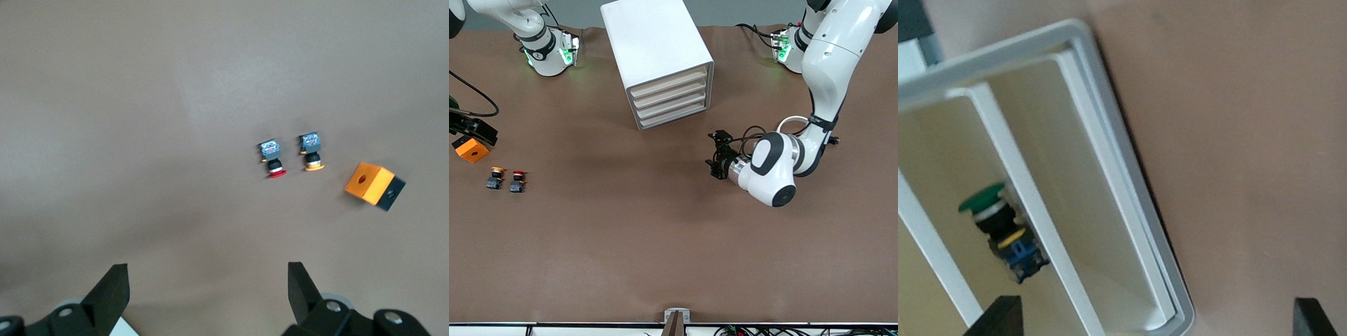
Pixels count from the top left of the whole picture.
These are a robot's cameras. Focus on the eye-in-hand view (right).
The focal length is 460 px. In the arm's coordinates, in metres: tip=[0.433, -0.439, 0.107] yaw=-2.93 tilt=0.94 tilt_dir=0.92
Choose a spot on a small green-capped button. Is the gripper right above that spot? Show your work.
Small green-capped button: at (997, 221)
Spot straight below the gripper: (1331, 175)
Gap right in the image ≈ -0.221 m
Gap up in the image ≈ -0.117 m
Image right, in the arm's axes = (cos(yaw), sin(yaw)) = (cos(-2.93), sin(-2.93)) = (-0.978, -0.210)
Image up, in the arm's axes = (-sin(yaw), cos(yaw)) = (0.210, -0.978)
Move = gap right × image right + gap up × image up = -0.221 × (-0.978, -0.210) + (-0.117) × (0.210, -0.978) = (0.192, 0.161) m
Goal = tip + move = (0.433, -0.439) + (0.192, 0.161) = (0.625, -0.278) m
Length of the move = √(0.192² + 0.161²) = 0.251 m
Lined up (within 0.02 m)? 0.251 ≥ 0.02, so no
